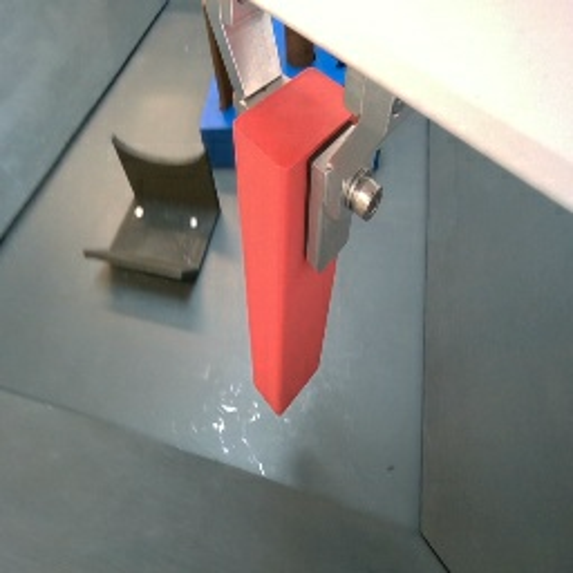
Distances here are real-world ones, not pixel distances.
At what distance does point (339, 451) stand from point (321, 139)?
246mm

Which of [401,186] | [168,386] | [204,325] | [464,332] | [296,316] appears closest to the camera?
[296,316]

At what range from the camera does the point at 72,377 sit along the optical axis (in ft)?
1.18

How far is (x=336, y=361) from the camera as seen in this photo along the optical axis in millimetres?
345

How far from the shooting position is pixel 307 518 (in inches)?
10.40

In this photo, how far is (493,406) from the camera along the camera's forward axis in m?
0.26

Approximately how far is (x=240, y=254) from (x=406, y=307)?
191mm

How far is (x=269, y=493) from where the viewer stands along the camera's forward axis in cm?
28.0

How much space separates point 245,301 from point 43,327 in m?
0.23

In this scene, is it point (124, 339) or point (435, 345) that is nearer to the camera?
point (435, 345)

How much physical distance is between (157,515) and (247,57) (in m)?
0.23

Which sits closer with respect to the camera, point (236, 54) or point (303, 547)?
point (236, 54)

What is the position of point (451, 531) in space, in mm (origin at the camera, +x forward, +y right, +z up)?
(249, 123, -133)

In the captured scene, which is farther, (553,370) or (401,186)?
(401,186)

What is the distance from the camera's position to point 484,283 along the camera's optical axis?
30.7 centimetres

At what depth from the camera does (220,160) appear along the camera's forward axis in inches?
18.56

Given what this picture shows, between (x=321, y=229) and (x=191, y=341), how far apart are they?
10.65 inches

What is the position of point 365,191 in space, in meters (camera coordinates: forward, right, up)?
(0.108, 0.027, 0.022)

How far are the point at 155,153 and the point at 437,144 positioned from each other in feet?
1.27

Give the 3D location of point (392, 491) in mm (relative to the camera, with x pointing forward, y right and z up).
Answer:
(291, 95, -129)

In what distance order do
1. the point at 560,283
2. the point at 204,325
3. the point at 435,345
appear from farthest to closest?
the point at 204,325, the point at 435,345, the point at 560,283

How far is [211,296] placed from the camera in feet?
1.28

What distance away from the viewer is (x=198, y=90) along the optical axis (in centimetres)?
56.6
